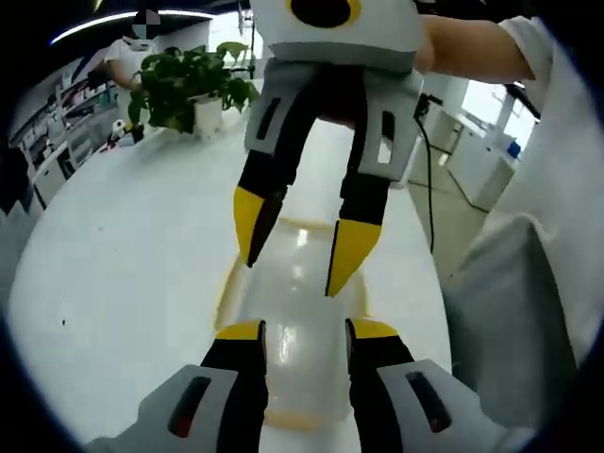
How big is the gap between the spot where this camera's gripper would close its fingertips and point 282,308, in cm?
9.6

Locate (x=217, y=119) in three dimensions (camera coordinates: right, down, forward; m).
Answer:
(-0.230, -0.278, 0.423)

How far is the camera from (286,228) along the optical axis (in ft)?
0.932

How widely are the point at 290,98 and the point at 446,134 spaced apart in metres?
3.798

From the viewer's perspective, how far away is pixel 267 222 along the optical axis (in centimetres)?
11.6

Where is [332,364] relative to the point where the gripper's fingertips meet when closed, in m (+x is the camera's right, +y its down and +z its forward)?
(0.029, 0.091, 0.046)

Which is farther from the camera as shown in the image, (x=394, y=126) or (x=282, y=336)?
(x=282, y=336)

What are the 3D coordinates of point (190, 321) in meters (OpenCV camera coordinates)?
(-0.131, 0.105, 0.179)

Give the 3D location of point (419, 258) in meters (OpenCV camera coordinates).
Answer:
(0.175, 0.047, 0.274)

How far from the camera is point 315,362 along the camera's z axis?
0.171 meters

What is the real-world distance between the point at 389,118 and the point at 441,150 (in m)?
3.913

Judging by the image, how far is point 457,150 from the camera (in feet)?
6.839

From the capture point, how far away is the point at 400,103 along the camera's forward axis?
0.254 ft

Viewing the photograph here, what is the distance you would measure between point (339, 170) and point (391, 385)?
1.311ft

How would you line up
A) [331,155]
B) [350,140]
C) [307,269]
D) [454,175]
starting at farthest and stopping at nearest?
1. [454,175]
2. [350,140]
3. [331,155]
4. [307,269]

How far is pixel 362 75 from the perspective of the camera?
0.079 meters

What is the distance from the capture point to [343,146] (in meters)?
0.486

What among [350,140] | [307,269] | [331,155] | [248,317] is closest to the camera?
[248,317]

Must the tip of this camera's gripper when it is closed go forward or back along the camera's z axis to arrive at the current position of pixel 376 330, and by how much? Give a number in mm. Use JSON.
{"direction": "back", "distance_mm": 39}

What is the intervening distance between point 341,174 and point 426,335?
0.327 m

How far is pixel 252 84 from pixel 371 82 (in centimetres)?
52.6

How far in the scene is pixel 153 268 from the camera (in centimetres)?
21.0

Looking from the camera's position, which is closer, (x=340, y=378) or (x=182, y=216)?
(x=340, y=378)

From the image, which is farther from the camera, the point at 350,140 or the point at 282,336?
the point at 350,140

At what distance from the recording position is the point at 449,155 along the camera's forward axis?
2756mm

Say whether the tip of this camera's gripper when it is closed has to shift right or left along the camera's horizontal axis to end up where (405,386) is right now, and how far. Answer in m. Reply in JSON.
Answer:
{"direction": "right", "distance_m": 0.034}

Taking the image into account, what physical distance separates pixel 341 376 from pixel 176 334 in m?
0.185
